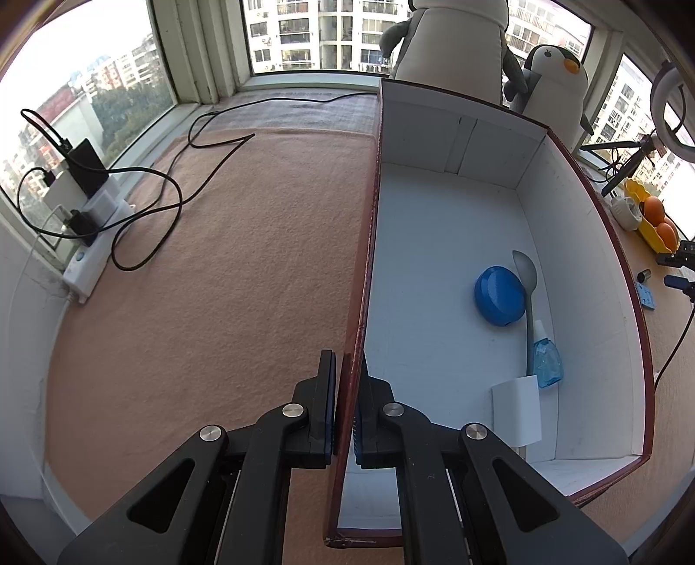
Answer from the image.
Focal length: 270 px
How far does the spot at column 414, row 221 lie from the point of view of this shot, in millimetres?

235

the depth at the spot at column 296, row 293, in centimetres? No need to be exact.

20

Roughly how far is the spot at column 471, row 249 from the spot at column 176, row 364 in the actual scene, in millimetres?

270

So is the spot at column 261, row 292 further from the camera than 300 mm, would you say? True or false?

false

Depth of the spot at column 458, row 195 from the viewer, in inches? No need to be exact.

10

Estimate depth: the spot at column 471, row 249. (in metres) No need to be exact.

0.22

